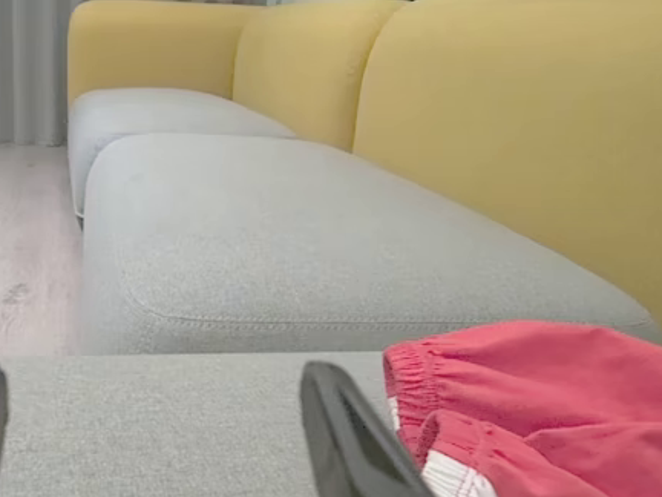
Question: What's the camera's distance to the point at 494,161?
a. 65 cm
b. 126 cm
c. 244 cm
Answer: b. 126 cm

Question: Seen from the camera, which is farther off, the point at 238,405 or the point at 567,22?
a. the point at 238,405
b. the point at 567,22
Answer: b. the point at 567,22

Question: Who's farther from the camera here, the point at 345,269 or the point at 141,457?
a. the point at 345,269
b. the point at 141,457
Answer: a. the point at 345,269

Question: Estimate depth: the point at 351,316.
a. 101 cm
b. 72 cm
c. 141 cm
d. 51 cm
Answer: b. 72 cm

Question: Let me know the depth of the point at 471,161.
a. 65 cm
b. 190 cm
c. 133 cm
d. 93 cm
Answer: c. 133 cm

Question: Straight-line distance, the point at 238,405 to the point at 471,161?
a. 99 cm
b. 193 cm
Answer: a. 99 cm

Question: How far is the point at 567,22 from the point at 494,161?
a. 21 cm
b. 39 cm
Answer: a. 21 cm

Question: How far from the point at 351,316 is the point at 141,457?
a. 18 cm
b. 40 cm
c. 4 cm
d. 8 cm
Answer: b. 40 cm

